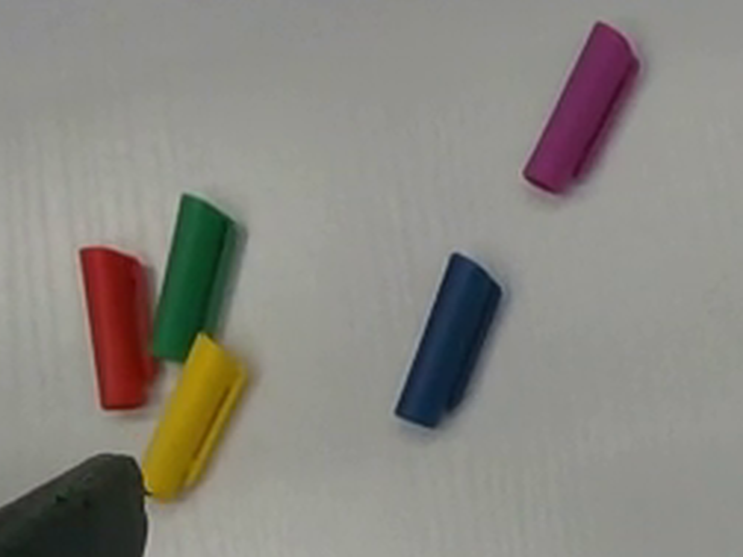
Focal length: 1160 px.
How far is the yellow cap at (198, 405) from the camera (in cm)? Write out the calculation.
Real size ≈ 3.9 cm
Edge pixels: (154, 496), (225, 350)
Size in the image = √((225 − 154)² + (496 − 350)²) = 162 px
Depth = focal length × real size ÷ size in the image = 1160 × 3.9 ÷ 162 = 27.9 cm
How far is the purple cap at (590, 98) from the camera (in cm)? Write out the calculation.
Real size ≈ 4.1 cm
Edge pixels: (546, 188), (621, 37)
Size in the image = √((621 − 546)² + (188 − 37)²) = 169 px
Depth = focal length × real size ÷ size in the image = 1160 × 4.1 ÷ 169 = 28.1 cm
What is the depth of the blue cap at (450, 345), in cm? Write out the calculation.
Real size ≈ 4.1 cm
Edge pixels: (421, 426), (480, 265)
Size in the image = √((480 − 421)² + (426 − 265)²) = 171 px
Depth = focal length × real size ÷ size in the image = 1160 × 4.1 ÷ 171 = 27.8 cm
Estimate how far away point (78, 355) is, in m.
0.299
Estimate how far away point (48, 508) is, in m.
0.121
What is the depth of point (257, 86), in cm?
30.3
